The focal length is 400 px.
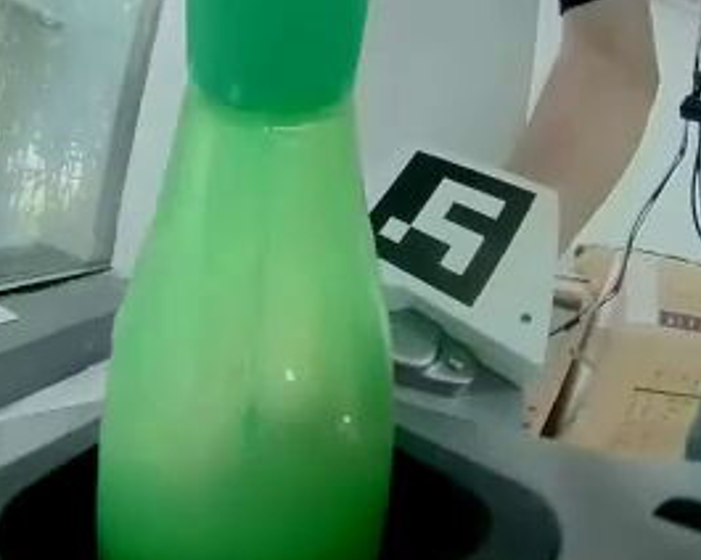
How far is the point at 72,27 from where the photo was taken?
273 millimetres

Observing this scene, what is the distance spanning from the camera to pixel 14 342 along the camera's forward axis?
0.200 m

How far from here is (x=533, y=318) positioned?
13.6 cm

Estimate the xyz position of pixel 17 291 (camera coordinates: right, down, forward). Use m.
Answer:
(-0.272, 0.021, 0.259)

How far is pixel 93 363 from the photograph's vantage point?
0.281 meters

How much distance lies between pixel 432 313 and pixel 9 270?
35.8cm

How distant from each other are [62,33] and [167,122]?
144 millimetres

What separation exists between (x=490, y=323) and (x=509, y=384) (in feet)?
0.090

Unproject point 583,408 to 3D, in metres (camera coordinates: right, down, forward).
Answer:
(0.661, 0.369, 1.114)

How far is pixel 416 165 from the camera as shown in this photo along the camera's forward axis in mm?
173

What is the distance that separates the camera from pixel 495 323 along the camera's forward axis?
137 mm

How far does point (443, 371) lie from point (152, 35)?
16.16 inches

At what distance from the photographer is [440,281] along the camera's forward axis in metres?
0.146

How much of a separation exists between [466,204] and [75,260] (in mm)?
393

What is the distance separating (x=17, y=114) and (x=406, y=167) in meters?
0.355

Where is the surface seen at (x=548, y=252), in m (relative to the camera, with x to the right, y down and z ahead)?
(0.072, -0.008, 0.145)

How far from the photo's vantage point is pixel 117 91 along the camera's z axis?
0.345 meters

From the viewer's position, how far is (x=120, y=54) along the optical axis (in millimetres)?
328
